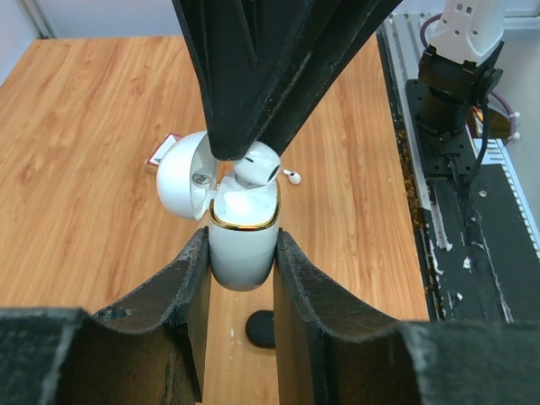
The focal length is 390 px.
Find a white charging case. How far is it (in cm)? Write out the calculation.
Pixel: (244, 208)
Edges: (182, 139), (271, 265)
Apparent span = √((271 − 182)² + (265 − 139)²) = 154 px
Actual span ≈ 4.9 cm
Distance from the camera = focal length × actual span / apparent span = 390 × 4.9 / 154 = 12.4 cm
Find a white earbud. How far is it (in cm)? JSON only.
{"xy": [294, 177], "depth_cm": 53.6}
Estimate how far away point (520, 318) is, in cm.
40.6
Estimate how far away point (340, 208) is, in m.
0.511
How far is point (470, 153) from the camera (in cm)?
53.5
